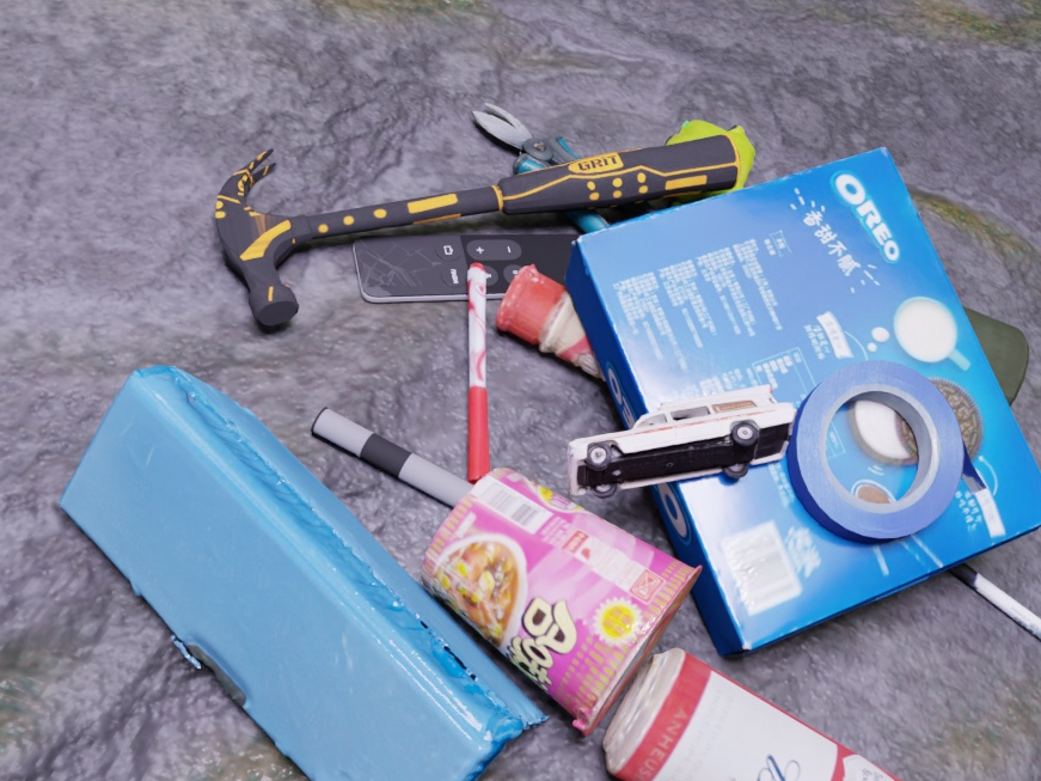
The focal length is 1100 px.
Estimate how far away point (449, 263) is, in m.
0.661
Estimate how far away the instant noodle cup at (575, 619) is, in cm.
52.9
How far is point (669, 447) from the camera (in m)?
0.521
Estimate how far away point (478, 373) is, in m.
0.611
